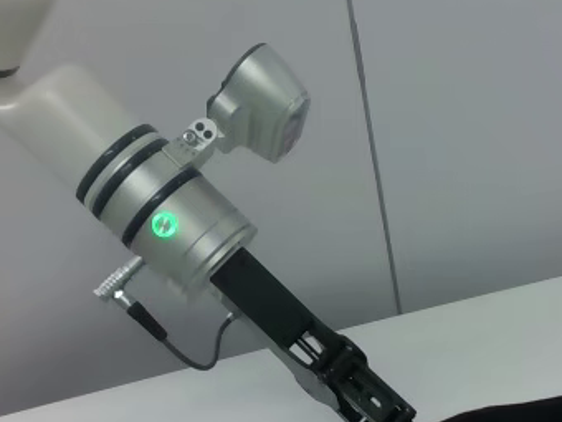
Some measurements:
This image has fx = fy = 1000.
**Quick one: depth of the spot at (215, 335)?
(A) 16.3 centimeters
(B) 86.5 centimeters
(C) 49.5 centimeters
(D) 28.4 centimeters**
(B)

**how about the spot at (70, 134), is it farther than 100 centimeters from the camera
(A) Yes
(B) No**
(B)

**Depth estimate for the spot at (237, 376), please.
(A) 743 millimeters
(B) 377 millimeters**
(A)

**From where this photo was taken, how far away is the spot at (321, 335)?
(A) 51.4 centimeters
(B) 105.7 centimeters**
(A)

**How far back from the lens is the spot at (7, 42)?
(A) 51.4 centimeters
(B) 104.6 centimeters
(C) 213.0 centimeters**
(A)

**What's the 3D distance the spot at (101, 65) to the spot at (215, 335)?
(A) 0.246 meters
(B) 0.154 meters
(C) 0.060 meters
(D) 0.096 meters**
(A)

